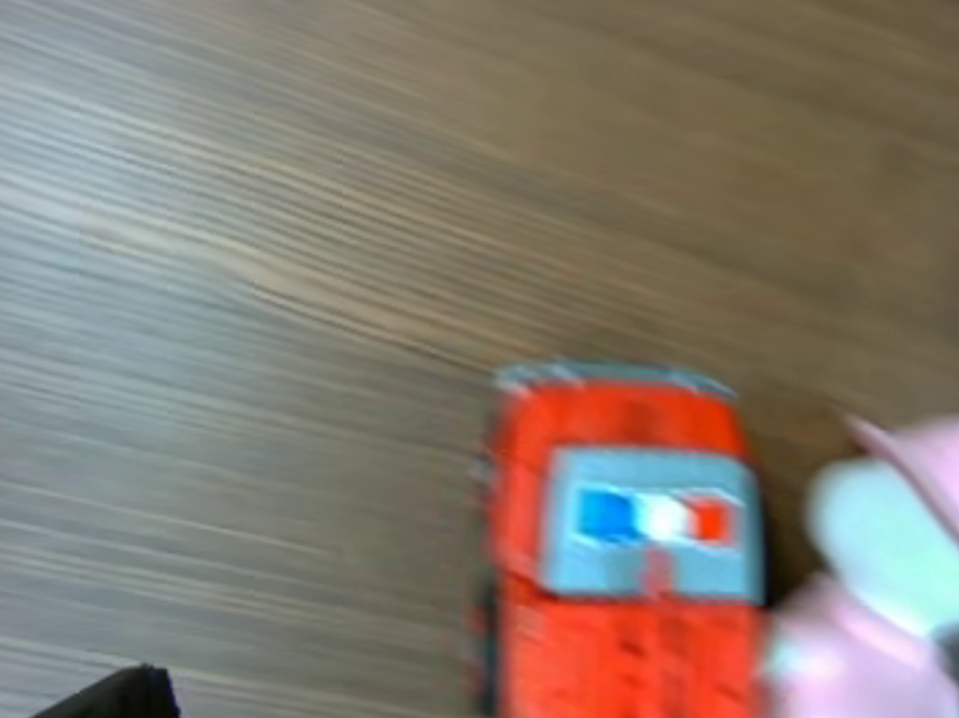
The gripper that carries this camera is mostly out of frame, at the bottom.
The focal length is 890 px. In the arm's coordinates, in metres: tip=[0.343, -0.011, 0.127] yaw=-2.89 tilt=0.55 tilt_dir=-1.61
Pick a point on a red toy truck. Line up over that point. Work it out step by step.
Red toy truck: pixel (626, 538)
Where the gripper would land: (535, 602)
Error right in the image: about 0.016 m
Error up in the image: about 0.013 m
Image right, in the arm's axes = (cos(yaw), sin(yaw)) = (cos(-2.89), sin(-2.89)) = (-0.969, -0.249)
Image up, in the arm's axes = (-sin(yaw), cos(yaw)) = (0.249, -0.969)
Move = error right * image right + error up * image up = 0.016 * (-0.969, -0.249) + 0.013 * (0.249, -0.969) = (-0.012, -0.017) m
New position = tip + move = (0.343, -0.011) + (-0.012, -0.017) = (0.331, -0.028) m
Distance to move = sqrt((-0.012)^2 + (-0.017)^2) = 0.021 m
Lined up before moving (within 0.02 m)? 0.021 >= 0.02, so no
